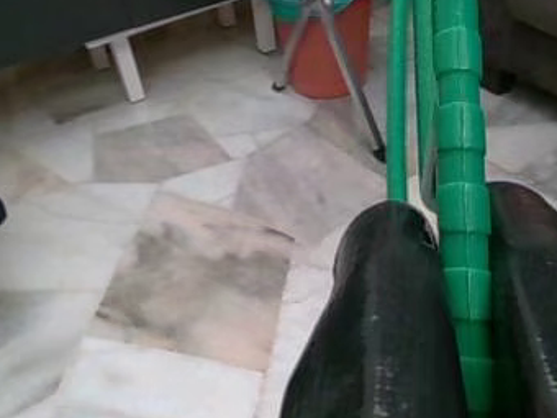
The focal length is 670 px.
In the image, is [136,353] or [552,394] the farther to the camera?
[136,353]

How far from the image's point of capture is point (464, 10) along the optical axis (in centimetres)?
9.1

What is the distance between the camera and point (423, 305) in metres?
0.066

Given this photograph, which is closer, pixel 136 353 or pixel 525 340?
pixel 525 340

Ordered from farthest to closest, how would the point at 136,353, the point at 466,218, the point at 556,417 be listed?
the point at 136,353
the point at 466,218
the point at 556,417

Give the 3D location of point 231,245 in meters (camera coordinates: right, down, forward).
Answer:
(-0.080, 0.064, 1.184)

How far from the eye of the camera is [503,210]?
79mm

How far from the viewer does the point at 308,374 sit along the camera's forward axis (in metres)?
0.064

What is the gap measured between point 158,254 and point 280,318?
0.277 metres

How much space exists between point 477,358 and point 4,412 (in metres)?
1.031

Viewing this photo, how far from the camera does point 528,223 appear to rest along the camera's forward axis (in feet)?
0.246

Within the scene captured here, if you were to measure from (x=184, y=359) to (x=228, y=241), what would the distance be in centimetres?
25.5

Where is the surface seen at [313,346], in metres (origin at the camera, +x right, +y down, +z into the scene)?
(0.004, 0.014, 0.067)

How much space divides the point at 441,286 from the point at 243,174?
127.3cm

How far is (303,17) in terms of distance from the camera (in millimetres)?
1351

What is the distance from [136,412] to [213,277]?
0.261 metres

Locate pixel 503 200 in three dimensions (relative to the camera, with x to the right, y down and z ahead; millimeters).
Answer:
(28, -1, 81)

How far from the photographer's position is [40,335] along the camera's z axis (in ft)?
3.541

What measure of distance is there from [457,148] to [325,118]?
4.581 ft

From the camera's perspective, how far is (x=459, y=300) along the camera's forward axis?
7.2 centimetres

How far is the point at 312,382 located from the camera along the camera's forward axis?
63mm

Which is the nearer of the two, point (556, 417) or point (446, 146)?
point (556, 417)

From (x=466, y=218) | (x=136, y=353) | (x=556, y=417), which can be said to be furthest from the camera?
(x=136, y=353)
